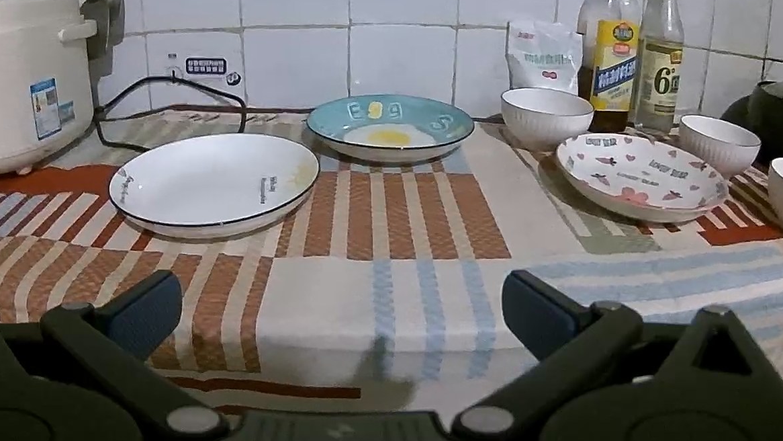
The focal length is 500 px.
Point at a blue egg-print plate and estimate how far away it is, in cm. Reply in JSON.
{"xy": [391, 128], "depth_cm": 64.9}
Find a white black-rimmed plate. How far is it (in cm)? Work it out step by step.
Pixel: (214, 183)
Endpoints: (112, 202), (319, 172)
Size in the image = √((319 - 112)² + (202 - 172)²) = 209 px
Real size ≈ 19.7 cm
Depth = focal length · real size / size in the image = 500 · 19.7 / 209 = 47.1 cm
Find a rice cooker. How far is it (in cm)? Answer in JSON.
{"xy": [2, 81], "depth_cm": 46.8}
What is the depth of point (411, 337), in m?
0.309
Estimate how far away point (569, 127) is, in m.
0.538
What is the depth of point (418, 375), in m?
0.314
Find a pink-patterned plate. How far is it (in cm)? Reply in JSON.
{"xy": [640, 179], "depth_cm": 48.8}
